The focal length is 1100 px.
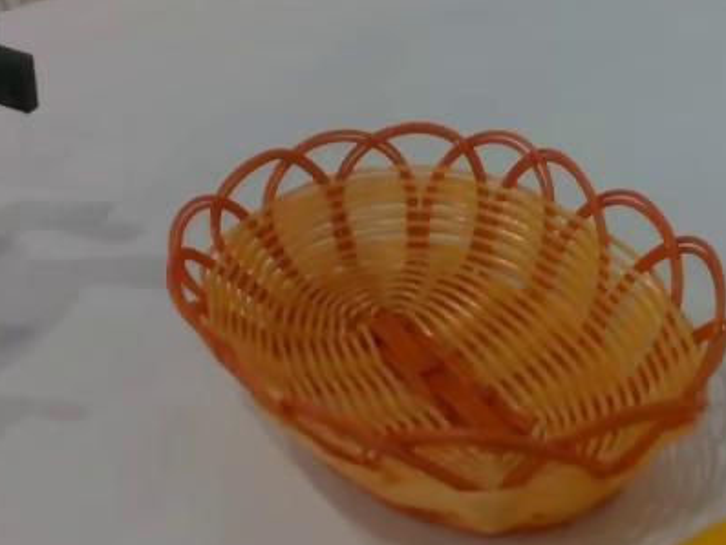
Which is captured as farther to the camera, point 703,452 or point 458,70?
point 458,70

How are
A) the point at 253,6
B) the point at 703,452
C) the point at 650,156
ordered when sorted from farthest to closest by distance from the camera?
the point at 253,6 → the point at 650,156 → the point at 703,452

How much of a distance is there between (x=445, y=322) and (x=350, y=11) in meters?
0.328

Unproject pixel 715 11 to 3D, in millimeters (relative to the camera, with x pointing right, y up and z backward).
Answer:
(171, 126, -534)

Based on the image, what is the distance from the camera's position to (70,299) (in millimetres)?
400

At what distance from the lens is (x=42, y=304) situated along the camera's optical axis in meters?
0.399

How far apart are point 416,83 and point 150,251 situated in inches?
6.45

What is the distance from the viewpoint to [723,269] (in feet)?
1.135

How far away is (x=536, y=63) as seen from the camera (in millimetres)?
517

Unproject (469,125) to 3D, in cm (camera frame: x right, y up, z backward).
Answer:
(4.5, 6.3, -47.1)

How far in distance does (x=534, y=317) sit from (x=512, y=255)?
29 mm

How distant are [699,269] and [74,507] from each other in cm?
20.1

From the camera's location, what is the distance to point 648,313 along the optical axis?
31.5 centimetres

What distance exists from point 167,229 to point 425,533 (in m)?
0.199

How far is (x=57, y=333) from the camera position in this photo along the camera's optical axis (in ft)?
1.253

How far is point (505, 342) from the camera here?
0.327 metres

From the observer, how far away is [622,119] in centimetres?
45.0

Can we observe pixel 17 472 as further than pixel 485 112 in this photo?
No

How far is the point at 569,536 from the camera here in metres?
0.269

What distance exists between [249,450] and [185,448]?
1.9cm

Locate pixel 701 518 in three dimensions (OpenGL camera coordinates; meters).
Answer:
(0.084, -0.061, -0.268)

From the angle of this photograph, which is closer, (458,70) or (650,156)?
(650,156)

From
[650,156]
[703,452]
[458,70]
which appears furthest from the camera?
[458,70]
